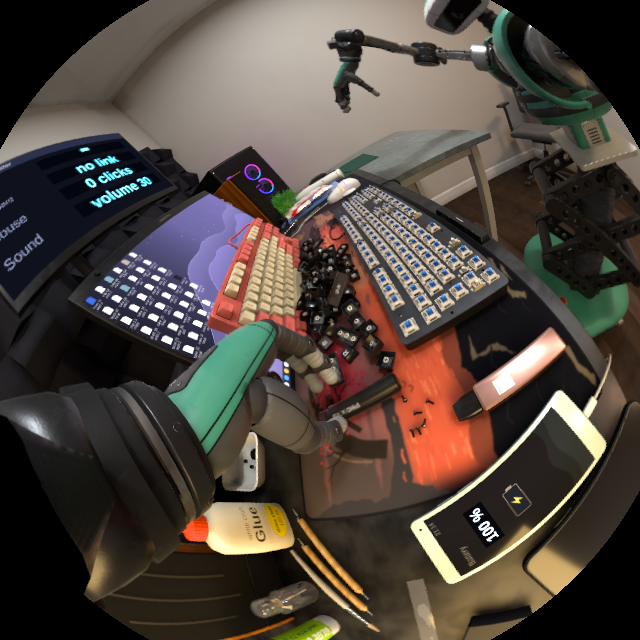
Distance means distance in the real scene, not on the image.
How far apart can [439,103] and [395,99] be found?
0.368 metres

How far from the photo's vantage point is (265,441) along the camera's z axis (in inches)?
9.85

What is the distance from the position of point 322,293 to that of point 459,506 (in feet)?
0.961

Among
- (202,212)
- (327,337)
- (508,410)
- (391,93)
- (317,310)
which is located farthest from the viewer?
(391,93)

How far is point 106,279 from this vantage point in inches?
6.27

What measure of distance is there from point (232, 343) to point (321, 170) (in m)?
1.529

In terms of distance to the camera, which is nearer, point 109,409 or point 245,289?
point 109,409

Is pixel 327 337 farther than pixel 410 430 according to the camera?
Yes

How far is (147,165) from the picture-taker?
1.183 ft

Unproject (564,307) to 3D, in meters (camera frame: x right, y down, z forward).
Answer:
(0.232, -0.012, 0.112)

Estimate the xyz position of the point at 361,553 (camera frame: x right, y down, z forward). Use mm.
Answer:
(36, 202, 108)

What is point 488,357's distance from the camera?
0.149 metres

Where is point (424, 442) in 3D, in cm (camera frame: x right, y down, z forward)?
(8.6, 10.1, 14.6)

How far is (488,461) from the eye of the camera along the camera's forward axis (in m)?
0.104

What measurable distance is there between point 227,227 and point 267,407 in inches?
17.14

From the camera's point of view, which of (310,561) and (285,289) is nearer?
(310,561)

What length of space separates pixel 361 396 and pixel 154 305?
0.782ft

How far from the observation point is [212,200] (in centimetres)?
44.9

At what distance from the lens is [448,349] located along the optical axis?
17.9 centimetres

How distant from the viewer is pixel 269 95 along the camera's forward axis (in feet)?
2.684

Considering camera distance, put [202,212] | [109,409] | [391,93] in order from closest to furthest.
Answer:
[109,409], [202,212], [391,93]

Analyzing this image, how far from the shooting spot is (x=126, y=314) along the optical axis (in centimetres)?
16.2

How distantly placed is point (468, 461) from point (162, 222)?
498 millimetres
